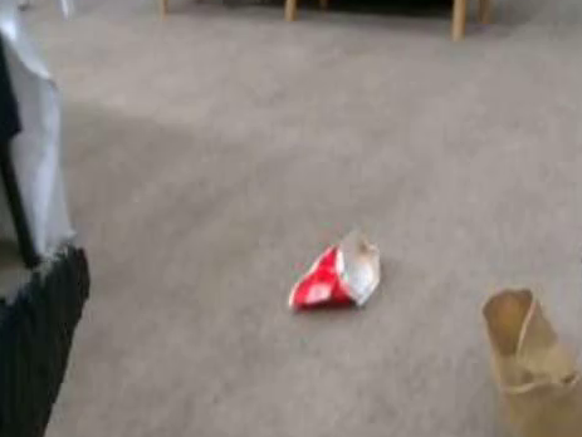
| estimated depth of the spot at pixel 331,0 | 102.6 inches |
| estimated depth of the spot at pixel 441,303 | 35.3 inches |
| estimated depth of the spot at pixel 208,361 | 33.9 inches |
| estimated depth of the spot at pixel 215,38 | 93.2 inches |
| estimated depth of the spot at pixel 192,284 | 40.4 inches |
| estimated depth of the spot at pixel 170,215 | 48.8 inches |
